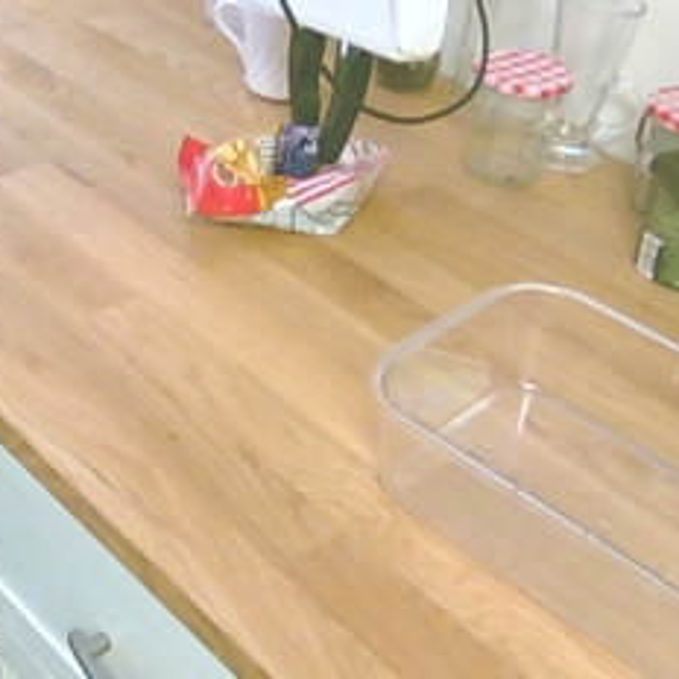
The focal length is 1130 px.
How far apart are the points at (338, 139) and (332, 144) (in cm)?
0.6
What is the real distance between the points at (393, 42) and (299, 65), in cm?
12.3
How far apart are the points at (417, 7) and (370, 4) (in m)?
0.039
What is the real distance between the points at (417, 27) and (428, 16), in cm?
1.2
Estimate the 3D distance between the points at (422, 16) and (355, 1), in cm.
5.7
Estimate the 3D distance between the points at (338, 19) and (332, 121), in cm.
7.6
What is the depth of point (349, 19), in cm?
80.9
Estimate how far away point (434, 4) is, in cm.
77.2
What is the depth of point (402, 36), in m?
0.768
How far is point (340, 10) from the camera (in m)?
0.815
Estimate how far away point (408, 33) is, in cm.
76.8
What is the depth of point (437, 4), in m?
0.773
